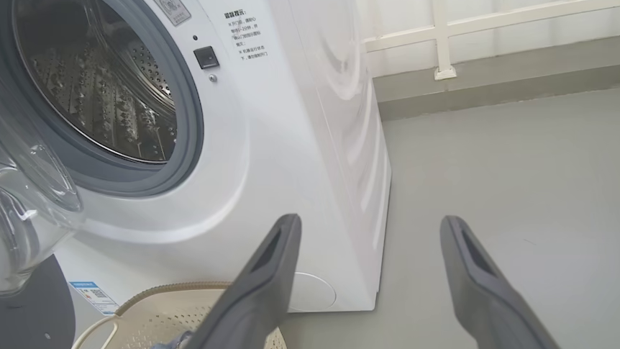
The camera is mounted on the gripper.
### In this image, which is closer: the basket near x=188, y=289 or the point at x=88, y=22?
the basket near x=188, y=289

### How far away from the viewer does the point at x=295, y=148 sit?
421 millimetres

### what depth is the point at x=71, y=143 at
605 millimetres

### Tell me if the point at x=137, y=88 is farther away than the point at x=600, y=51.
no

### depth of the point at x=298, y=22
400 millimetres

